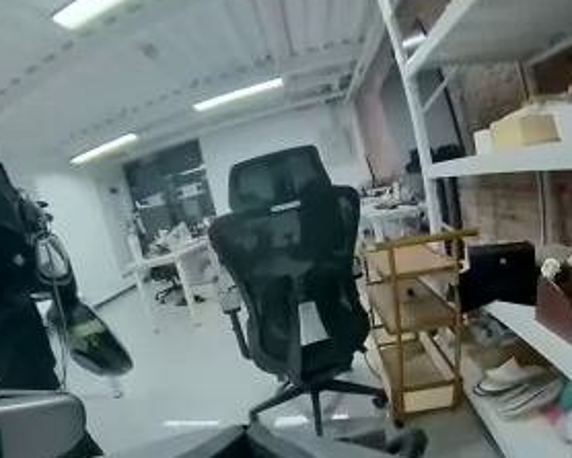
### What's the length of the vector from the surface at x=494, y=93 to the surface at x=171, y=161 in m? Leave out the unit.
4.31

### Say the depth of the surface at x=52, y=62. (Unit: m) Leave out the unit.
2.36

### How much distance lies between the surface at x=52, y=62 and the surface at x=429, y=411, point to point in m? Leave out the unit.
3.82

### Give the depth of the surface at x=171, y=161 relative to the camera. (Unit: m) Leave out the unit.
4.71

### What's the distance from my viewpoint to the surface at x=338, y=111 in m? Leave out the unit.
4.86

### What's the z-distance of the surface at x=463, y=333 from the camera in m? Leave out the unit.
1.07

